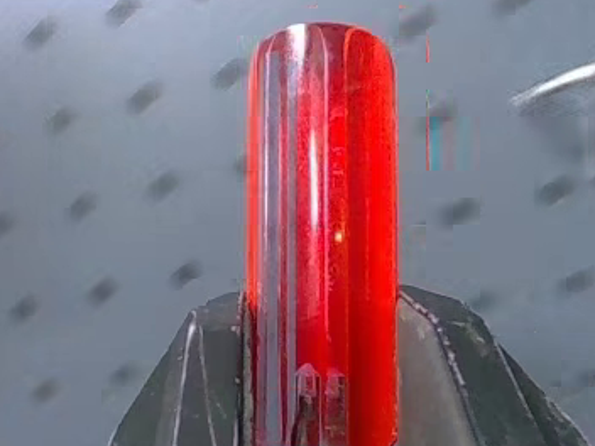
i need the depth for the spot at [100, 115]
201 mm
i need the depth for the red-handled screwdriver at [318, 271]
94 mm
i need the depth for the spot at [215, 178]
198 mm
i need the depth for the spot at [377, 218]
98 mm
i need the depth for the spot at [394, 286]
97 mm
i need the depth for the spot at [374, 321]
93 mm
